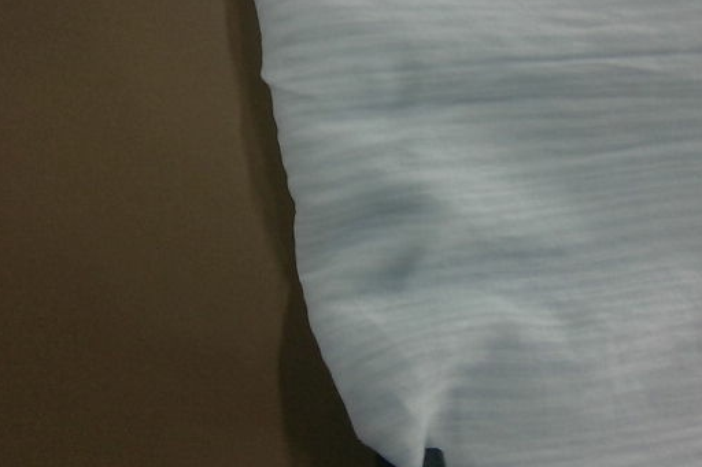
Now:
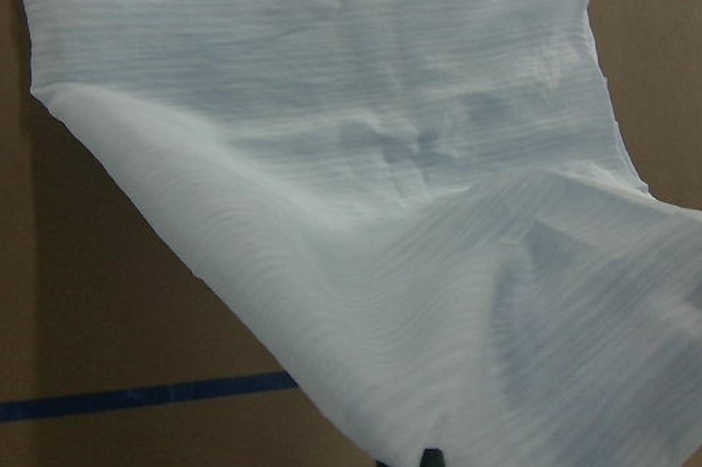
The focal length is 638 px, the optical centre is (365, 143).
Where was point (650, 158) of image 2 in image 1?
out of view
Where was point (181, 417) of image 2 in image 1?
out of view
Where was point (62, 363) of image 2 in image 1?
out of view
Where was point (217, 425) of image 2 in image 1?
out of view
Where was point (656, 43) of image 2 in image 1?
out of view
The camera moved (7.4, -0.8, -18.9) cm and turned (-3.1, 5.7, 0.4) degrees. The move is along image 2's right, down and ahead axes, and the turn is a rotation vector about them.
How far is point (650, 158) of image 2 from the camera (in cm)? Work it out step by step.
Match in image 1: out of view, so can't triangulate
Depth ≈ 44.2 cm
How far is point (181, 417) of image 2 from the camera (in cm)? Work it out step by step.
Match in image 1: out of view, so can't triangulate
Depth ≈ 32.5 cm
